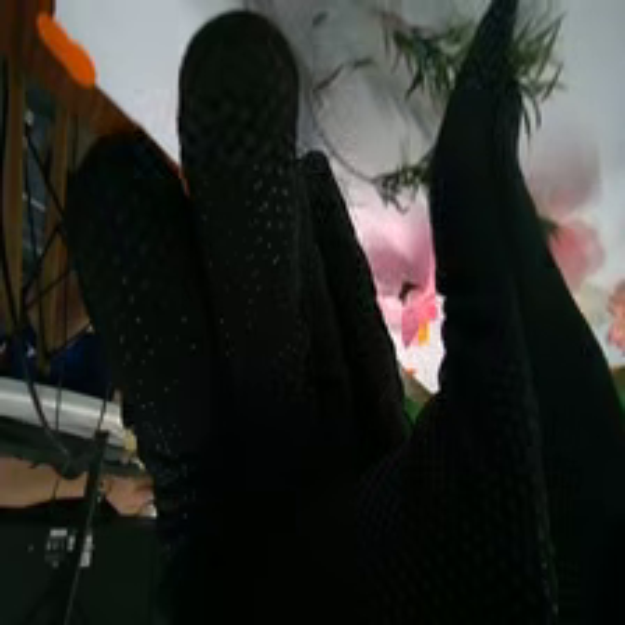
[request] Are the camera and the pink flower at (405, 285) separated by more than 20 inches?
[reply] no
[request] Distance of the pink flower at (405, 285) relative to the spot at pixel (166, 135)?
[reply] Best guess: 155 millimetres.
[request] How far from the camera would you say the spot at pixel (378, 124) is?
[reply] 145 millimetres.
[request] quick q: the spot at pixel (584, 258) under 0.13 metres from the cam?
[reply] no
